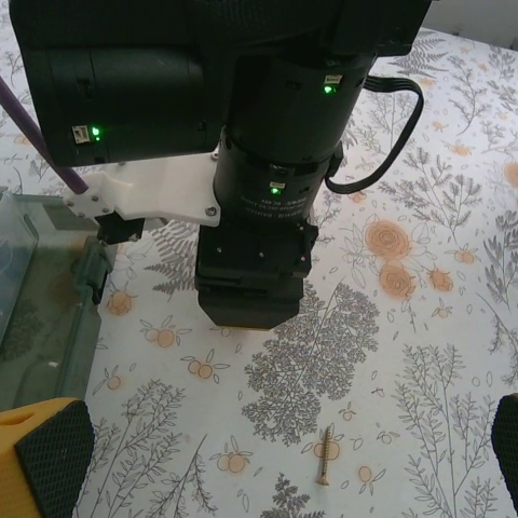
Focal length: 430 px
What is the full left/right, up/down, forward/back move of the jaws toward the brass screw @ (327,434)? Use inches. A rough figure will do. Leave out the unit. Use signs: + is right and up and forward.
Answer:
[1, -6, 5]
